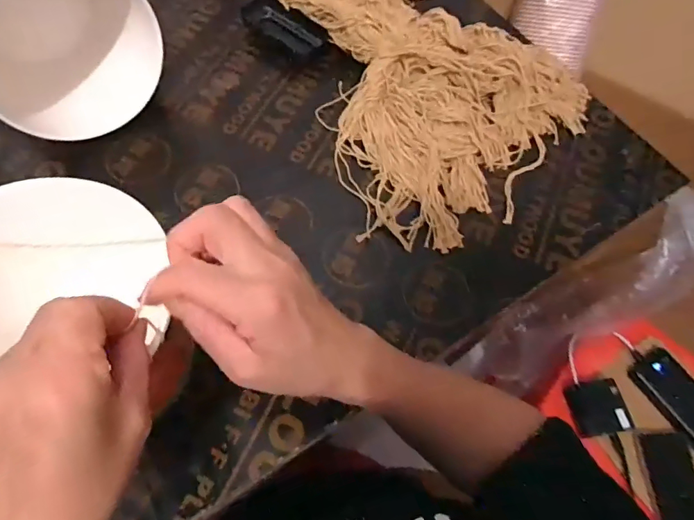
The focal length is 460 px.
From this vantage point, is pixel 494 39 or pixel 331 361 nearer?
pixel 331 361

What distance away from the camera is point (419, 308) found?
42.4 centimetres

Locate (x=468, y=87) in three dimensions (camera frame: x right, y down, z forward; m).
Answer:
(0.135, -0.192, 0.513)

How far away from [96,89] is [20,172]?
11.3 centimetres

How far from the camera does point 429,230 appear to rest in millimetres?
451

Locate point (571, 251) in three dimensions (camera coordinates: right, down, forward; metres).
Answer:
(0.221, -0.009, 0.455)

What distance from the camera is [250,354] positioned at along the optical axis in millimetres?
246

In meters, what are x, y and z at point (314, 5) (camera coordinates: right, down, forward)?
(-0.038, -0.296, 0.534)

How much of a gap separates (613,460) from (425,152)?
1.852 ft

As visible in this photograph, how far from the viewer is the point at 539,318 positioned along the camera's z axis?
32.35 inches

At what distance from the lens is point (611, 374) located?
0.765 metres

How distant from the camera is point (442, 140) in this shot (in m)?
0.479

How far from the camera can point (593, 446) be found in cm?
71.0

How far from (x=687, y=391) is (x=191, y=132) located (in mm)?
816

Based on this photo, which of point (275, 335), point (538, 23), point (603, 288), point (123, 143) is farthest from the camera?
point (538, 23)

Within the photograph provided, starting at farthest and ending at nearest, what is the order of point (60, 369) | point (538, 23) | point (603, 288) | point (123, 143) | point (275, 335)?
1. point (538, 23)
2. point (603, 288)
3. point (123, 143)
4. point (275, 335)
5. point (60, 369)

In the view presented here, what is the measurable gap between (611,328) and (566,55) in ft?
1.986

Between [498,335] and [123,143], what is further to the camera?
[498,335]

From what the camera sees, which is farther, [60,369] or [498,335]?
[498,335]

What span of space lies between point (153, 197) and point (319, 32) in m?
0.283

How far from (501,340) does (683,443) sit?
0.984 ft

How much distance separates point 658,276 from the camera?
0.623 m

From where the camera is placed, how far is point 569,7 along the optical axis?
0.929 m
